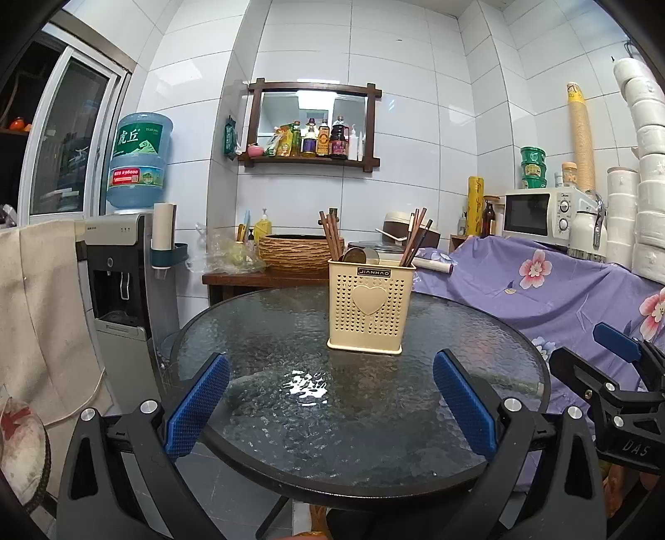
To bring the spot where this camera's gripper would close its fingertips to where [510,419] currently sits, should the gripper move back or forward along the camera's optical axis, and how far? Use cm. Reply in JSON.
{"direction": "back", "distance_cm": 7.3}

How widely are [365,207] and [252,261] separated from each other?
2.384ft

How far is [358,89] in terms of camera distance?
3.905ft

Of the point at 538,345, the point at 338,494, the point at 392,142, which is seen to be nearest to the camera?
the point at 338,494

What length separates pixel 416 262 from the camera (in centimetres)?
100.6

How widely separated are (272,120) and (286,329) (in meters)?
1.287

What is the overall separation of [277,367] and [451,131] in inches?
66.37

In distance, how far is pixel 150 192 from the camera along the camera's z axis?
76.5 cm

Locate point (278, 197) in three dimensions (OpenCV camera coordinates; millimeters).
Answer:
(-297, -454, 1351)

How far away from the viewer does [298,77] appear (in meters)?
1.183

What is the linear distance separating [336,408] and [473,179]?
4.733 ft

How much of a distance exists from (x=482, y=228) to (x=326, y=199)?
0.870 m

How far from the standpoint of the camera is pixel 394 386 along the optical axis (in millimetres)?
337

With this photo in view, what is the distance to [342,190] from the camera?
136.9 cm

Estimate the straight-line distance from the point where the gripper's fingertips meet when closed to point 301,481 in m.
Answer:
0.155

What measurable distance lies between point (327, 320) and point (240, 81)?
133.1cm

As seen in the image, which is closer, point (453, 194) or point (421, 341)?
point (421, 341)

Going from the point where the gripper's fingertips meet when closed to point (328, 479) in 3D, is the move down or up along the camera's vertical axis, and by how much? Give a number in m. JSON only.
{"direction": "down", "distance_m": 0.148}

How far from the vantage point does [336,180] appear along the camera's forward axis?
4.437 ft

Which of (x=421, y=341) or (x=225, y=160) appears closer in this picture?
(x=421, y=341)

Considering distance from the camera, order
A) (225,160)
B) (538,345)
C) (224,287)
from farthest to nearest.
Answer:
(225,160) > (224,287) > (538,345)

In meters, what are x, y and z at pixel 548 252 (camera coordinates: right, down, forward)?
(0.822, -0.103, 0.703)

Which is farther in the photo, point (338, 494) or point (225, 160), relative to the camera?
point (225, 160)

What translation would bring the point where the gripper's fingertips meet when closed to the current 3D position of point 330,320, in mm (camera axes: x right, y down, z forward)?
(-2, 37, 310)

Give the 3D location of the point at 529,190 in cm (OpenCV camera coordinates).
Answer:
(90.8, -40.9, 86.0)

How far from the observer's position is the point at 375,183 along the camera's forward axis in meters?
1.372

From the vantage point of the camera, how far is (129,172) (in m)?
0.655
